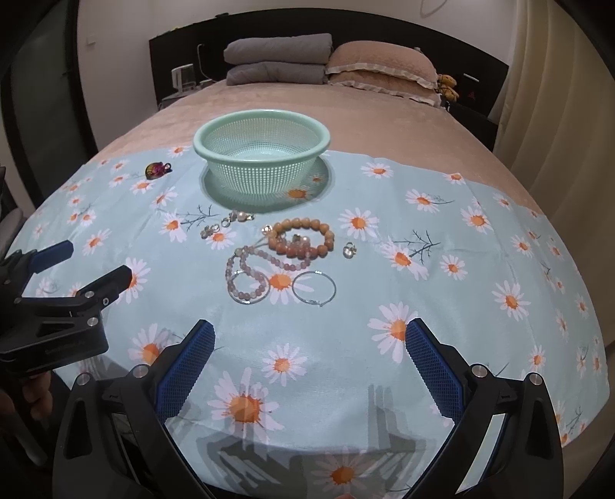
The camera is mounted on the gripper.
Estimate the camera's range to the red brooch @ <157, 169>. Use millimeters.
The red brooch @ <157, 169> sits about 367 mm away.
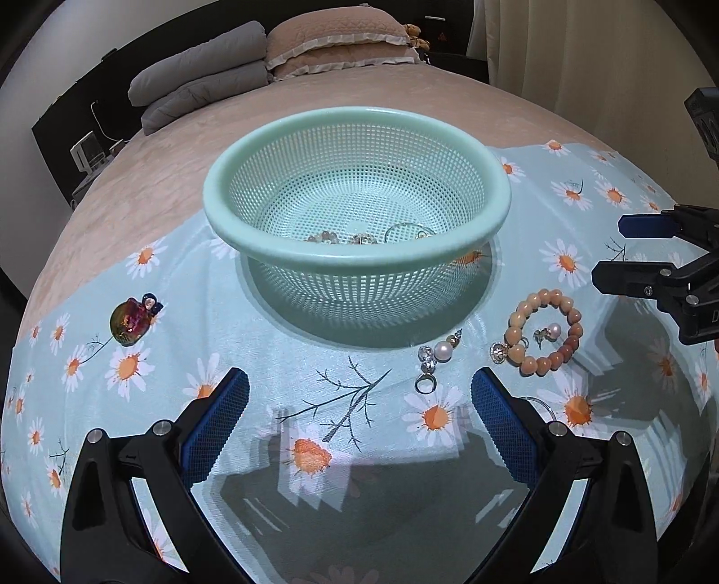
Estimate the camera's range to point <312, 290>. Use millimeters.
Point <312, 290> sits about 170 mm away.
